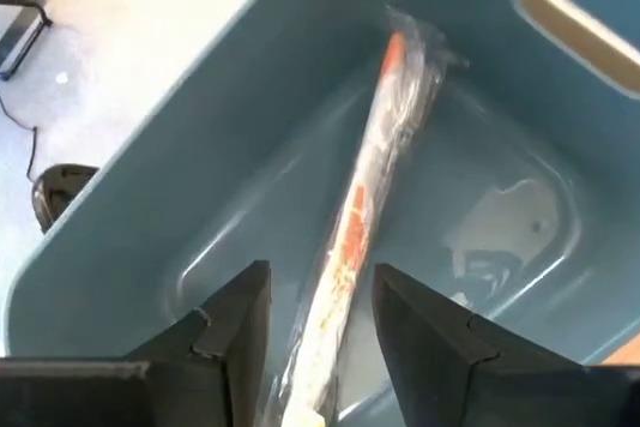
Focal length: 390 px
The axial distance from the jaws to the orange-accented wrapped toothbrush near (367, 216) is 2 in.
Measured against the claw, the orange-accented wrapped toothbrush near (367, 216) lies right.
